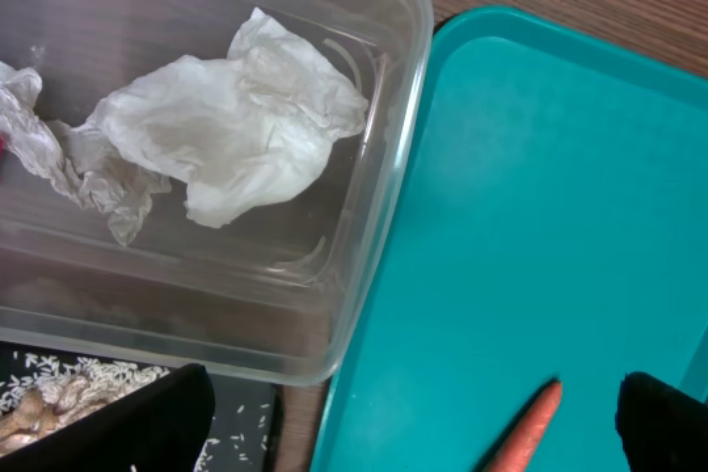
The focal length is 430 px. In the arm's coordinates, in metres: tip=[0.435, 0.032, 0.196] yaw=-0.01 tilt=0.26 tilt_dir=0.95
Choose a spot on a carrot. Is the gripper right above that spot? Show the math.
Carrot: pixel (544, 408)
Where the gripper would land: (382, 261)
Gap right in the picture ≈ 0.131 m
Gap up in the picture ≈ -0.151 m
Picture right, in the arm's axes = (cos(yaw), sin(yaw)) = (cos(-0.01), sin(-0.01)) = (1.000, -0.010)
Picture up, in the arm's axes = (-sin(yaw), cos(yaw)) = (0.010, 1.000)
Move = gap right × picture right + gap up × picture up = 0.131 × (1.000, -0.010) + (-0.151) × (0.010, 1.000) = (0.129, -0.152) m
New position = tip + move = (0.435, 0.032) + (0.129, -0.152) = (0.564, -0.120) m
Distance to move = √(0.129² + (-0.152)²) = 0.199 m
Lined up (within 0.02 m)? 0.199 ≥ 0.02, so no
